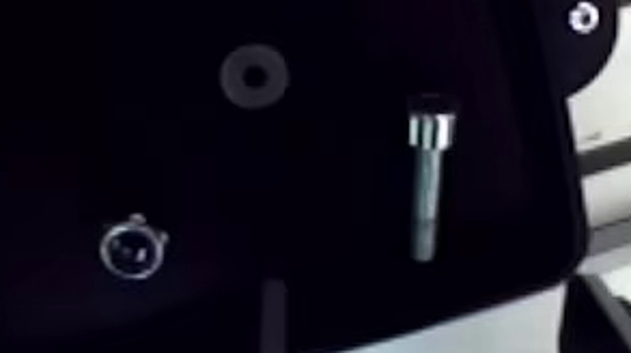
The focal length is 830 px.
Is the spot at pixel column 505, row 349 nearer than 600 millimeters to the camera or not? Yes or no?
yes
How far does the camera sit from the black rectangular tray seen at column 26, row 113? Use a full sentence.
Measured from the camera, the black rectangular tray seen at column 26, row 113 is 213 millimeters away.
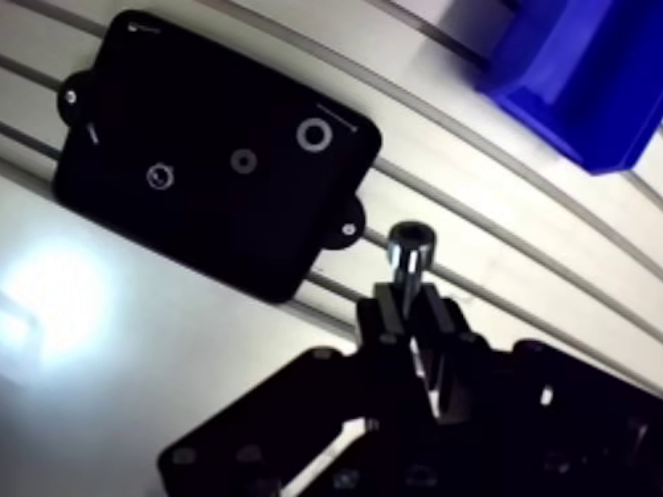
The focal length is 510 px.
Is the table seen at column 576, row 311 nearer than 600 millimeters to the camera or not? Yes or no?
yes
How far does the camera sit from the spot at pixel column 66, row 447? Use a full sentence.
Measured from the camera, the spot at pixel column 66, row 447 is 440 millimeters away.
